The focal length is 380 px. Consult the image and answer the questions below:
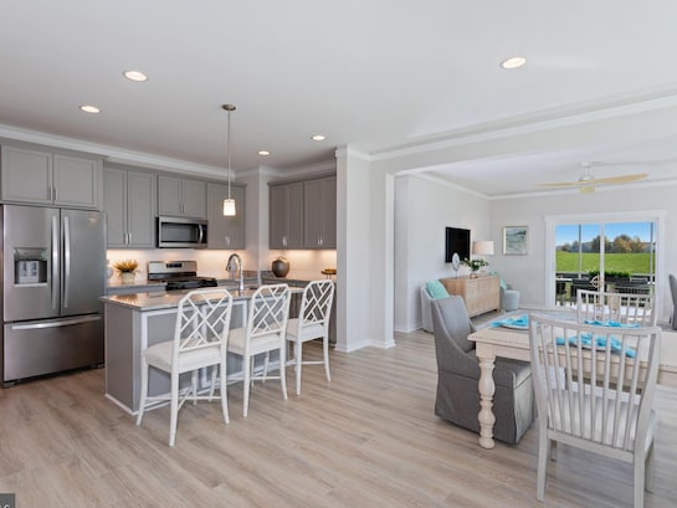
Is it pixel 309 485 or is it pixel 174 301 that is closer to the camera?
pixel 309 485

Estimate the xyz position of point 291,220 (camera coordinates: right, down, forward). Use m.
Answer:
(-0.74, -0.52, 5.88)

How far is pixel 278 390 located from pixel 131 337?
1.40 meters

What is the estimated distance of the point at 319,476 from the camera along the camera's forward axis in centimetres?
224

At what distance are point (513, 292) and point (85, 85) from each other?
809 centimetres

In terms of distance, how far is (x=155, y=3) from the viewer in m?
2.06

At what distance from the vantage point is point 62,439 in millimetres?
2573

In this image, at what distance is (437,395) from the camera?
2.98 metres

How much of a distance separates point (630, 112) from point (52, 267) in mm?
5694

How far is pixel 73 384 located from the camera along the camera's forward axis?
12.0ft

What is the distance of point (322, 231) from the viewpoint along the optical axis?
18.2 feet

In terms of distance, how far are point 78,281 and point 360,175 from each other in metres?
3.57

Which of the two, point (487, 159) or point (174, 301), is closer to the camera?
point (174, 301)

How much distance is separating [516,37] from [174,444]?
349cm

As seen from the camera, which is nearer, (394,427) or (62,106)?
(394,427)

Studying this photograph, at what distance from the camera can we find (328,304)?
12.2 ft

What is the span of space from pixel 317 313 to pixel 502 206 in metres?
6.01

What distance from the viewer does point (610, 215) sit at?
307 inches

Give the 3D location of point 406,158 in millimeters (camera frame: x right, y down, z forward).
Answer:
(869, -1224, 4886)

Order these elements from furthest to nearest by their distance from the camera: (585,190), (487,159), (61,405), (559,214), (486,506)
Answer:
1. (559,214)
2. (585,190)
3. (487,159)
4. (61,405)
5. (486,506)

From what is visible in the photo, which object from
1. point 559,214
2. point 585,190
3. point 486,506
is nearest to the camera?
point 486,506

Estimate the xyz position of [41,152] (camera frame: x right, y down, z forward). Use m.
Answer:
(-3.13, -1.07, 3.90)

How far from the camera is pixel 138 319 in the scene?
298cm
